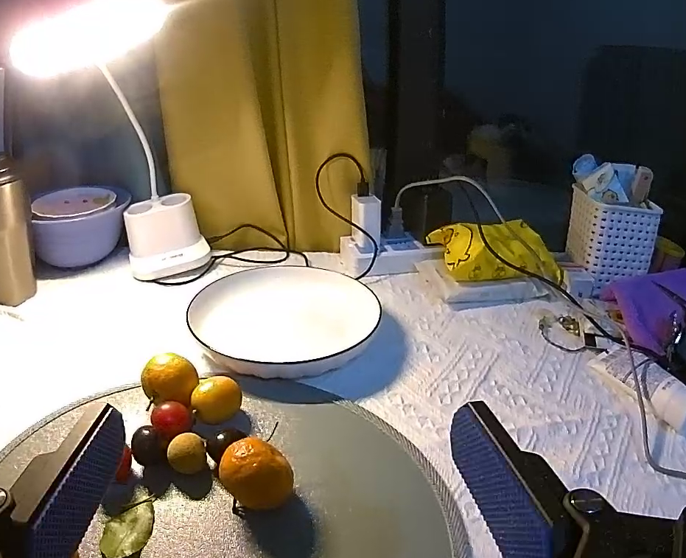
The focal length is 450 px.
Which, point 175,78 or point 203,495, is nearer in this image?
point 203,495

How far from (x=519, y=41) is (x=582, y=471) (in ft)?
1.826

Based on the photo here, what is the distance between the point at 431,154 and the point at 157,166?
0.369 m

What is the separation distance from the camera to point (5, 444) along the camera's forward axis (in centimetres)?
25.2

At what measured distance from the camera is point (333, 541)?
224 mm

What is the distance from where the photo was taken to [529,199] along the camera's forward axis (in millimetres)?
663

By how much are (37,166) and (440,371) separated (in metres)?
0.608

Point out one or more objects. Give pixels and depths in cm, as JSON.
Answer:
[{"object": "largest orange mandarin", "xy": [257, 472], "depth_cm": 22.5}]

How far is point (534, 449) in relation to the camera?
289 mm

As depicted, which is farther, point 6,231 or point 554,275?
point 554,275

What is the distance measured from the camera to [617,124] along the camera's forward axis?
24.90 inches

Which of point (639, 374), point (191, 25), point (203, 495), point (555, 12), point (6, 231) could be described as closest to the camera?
point (203, 495)

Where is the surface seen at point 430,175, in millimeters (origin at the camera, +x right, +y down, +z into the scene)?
(124, -142, 613)

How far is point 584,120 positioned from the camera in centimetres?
62.0

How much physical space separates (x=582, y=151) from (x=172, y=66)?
617mm

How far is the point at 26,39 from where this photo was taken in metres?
0.303

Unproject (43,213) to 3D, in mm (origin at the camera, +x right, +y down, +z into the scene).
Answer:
(-380, -86, 486)

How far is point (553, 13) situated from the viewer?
1.772ft
